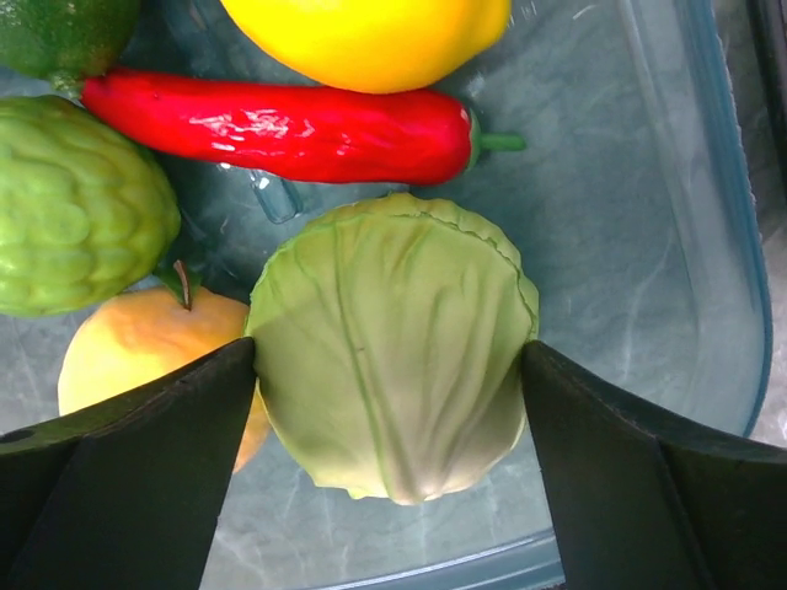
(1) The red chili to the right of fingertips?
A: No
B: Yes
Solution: A
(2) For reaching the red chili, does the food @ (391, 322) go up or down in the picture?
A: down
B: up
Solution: B
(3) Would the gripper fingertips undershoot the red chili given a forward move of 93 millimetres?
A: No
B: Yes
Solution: A
